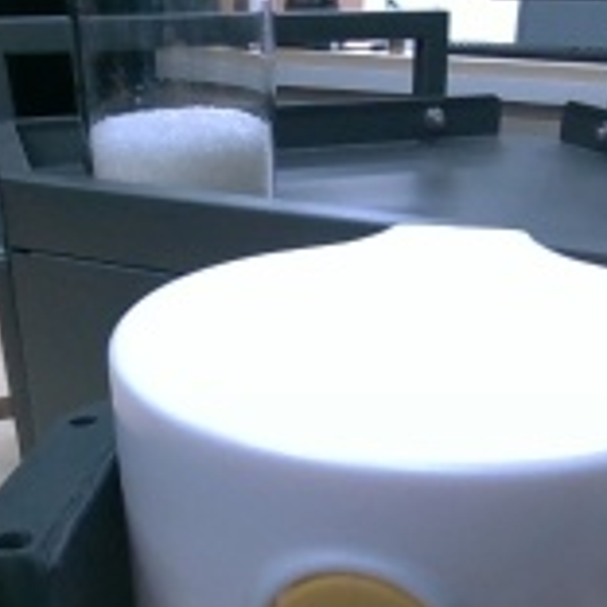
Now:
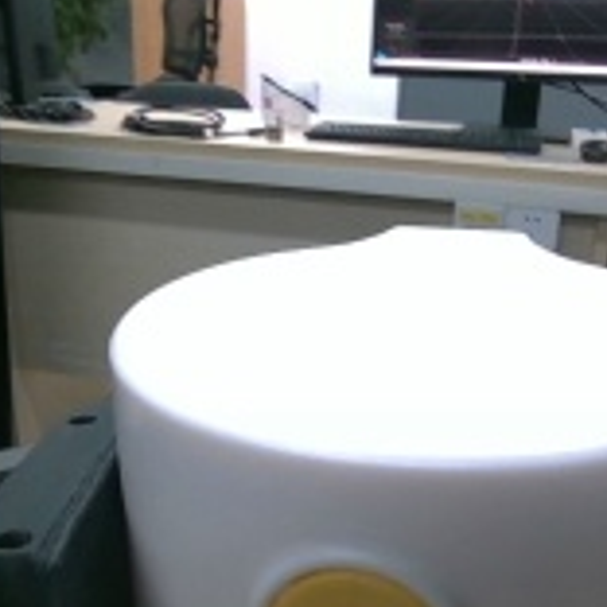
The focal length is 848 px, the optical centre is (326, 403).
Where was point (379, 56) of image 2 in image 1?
out of view
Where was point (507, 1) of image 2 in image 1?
out of view
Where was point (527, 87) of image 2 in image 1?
out of view
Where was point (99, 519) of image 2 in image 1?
on the gripper
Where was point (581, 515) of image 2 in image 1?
on the gripper
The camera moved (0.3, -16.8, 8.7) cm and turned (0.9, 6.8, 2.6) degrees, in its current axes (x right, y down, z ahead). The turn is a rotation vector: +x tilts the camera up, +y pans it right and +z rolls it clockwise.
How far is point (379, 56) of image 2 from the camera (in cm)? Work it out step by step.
In image 1: out of view, so can't triangulate
Depth ≈ 173.0 cm
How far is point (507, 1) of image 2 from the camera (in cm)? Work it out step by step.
In image 1: out of view, so can't triangulate
Depth ≈ 162.3 cm
